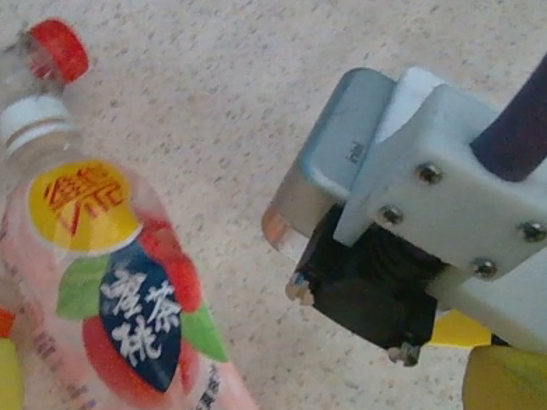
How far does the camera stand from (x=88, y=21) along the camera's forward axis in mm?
294

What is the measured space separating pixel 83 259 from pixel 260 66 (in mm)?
177

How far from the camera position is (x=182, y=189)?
0.274 m

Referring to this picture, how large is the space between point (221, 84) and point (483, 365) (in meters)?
0.240

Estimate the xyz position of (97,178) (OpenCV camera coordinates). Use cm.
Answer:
(-6.5, -1.0, 19.6)

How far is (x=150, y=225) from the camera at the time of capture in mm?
200

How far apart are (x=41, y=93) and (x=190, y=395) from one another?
146 millimetres

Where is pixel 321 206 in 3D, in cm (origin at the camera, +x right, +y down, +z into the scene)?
(0.8, 0.0, 9.4)

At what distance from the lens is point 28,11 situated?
0.285m

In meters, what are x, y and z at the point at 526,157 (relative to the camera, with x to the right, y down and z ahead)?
(0.030, -0.006, 0.067)

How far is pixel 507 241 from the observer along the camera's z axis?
0.074m

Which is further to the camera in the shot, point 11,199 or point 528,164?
point 11,199

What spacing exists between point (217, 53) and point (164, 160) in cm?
7.7

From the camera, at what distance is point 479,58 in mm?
371

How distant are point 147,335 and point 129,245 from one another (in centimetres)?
3.1

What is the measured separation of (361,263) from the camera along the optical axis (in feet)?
0.290

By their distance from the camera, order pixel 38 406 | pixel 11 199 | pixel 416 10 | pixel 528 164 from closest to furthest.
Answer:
pixel 528 164 < pixel 11 199 < pixel 38 406 < pixel 416 10

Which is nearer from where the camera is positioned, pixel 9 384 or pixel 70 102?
pixel 9 384

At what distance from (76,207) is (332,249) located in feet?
0.407

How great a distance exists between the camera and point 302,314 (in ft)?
0.877

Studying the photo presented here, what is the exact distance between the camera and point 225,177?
284 millimetres

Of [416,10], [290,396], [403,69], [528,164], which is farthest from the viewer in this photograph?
[416,10]

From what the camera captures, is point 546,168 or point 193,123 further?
point 193,123
